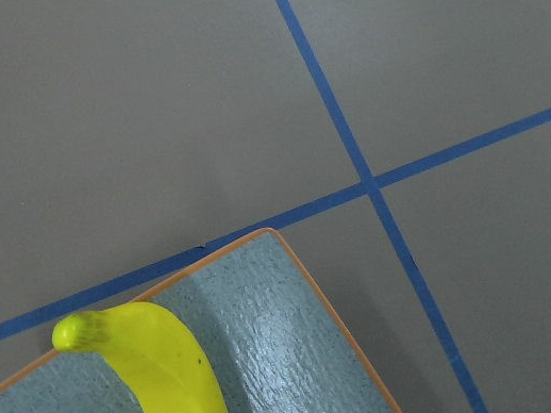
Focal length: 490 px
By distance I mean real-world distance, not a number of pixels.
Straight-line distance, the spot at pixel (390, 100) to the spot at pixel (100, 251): 25 centimetres.
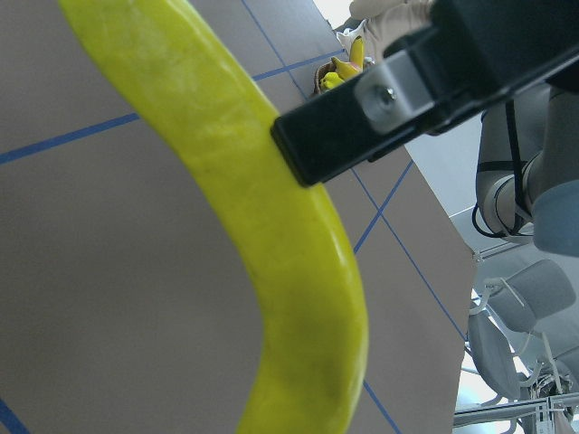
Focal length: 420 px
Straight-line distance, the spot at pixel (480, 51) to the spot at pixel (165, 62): 9 centimetres.
